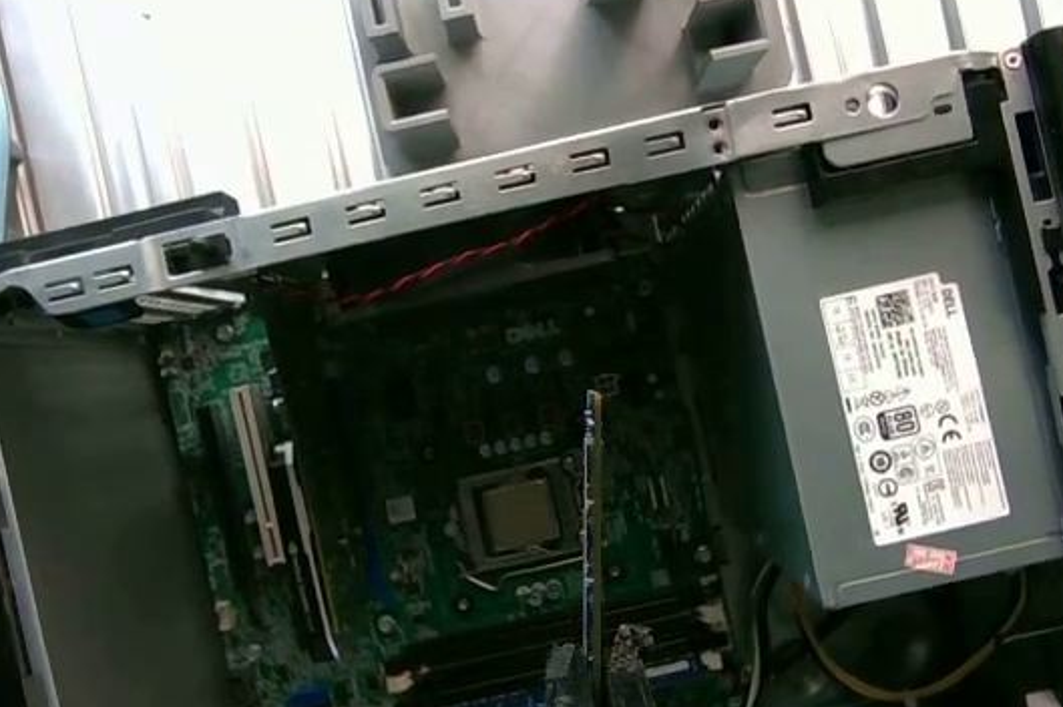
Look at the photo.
width across the white printed sticker at column 915, row 408:
4.2 cm
the white printed sticker at column 915, row 408 length:
7.7 cm
less depth (the green motherboard vs the white printed sticker at column 915, row 408):
The white printed sticker
